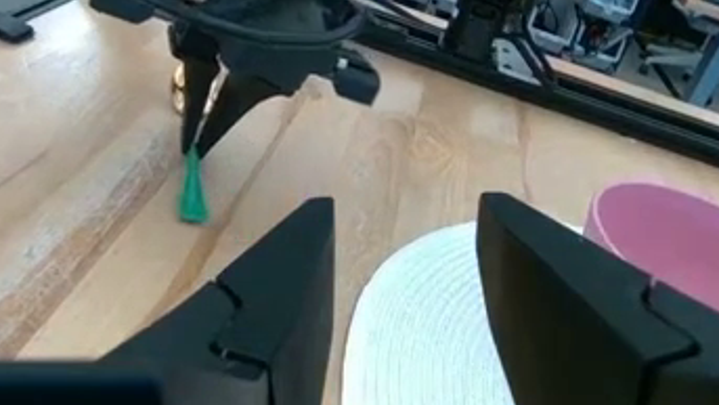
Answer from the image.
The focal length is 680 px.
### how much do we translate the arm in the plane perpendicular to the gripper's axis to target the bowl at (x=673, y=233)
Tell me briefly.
Approximately 0.201 m right and 0.171 m down.

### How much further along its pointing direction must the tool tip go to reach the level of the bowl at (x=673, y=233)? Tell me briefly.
0.275 m forward.

